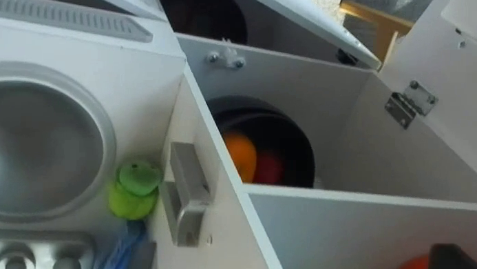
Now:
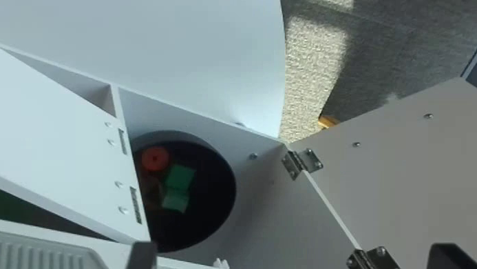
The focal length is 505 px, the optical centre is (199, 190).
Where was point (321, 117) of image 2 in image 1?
[342, 4]
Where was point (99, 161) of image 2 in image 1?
out of view
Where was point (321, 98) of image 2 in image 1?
out of view
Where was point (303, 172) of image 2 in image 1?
hidden
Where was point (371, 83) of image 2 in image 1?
out of view
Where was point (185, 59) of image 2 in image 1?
out of view
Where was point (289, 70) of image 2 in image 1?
out of view
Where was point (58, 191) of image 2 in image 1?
out of view
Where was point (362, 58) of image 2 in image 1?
out of view
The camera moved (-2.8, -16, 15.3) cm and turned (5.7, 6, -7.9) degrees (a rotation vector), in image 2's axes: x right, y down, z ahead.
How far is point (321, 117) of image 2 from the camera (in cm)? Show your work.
Same point in image 1: (342, 4)
Lens distortion: small
With the camera's turn undone = (342, 4) rotated by (-5.7, -6, 7.9) degrees = (303, 79)
Parallax in y = 79 − 117 = -38 px
Pixels from centre = 79 − 190 = -111 px
Depth = (focal length × move down − pixels from centre × move ahead) ÷ parallax = (505 × (-16) − (-111) × 15.3) ÷ (-38) = (-8080 − (-1698.3)) ÷ (-38) = -6381.7 ÷ (-38) = 167.9 cm
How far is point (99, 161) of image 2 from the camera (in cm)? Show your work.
Same point in image 1: out of view, so can't triangulate
Depth ≈ 39.3 cm
